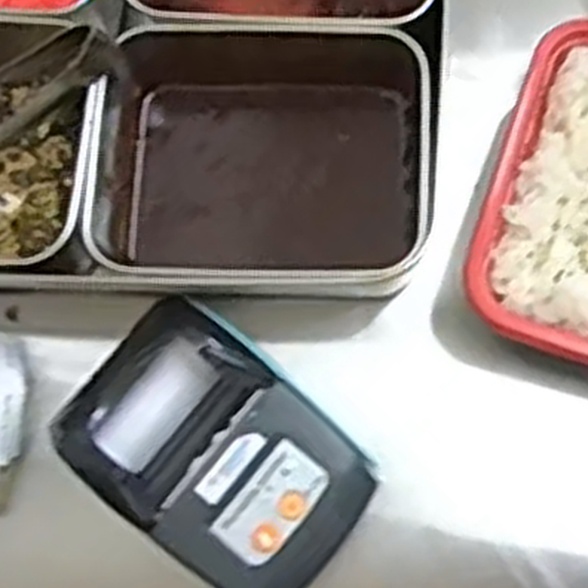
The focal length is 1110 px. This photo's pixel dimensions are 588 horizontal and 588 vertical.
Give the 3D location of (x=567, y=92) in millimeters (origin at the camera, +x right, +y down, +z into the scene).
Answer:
(115, -84, 454)

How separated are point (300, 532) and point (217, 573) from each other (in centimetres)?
3.4

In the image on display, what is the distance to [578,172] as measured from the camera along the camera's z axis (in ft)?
1.478

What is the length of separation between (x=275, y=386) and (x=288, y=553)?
63 millimetres

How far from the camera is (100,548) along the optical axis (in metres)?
0.501

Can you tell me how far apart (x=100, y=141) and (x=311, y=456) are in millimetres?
151

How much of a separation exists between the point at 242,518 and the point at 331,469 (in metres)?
0.038

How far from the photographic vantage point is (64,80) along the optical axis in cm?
45.0

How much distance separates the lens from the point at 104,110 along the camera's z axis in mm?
457

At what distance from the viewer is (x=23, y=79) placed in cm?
51.1

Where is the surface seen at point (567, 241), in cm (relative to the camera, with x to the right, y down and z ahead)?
(11.1, -2.1, 44.3)

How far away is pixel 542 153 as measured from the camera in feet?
1.477

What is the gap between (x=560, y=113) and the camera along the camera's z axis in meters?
0.454

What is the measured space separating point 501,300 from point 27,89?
234mm

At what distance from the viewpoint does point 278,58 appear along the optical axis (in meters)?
0.472

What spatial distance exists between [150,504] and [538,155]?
205 millimetres

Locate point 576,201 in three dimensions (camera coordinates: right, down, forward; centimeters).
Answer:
(11.7, -3.8, 45.0)

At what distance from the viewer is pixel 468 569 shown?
45.7 centimetres
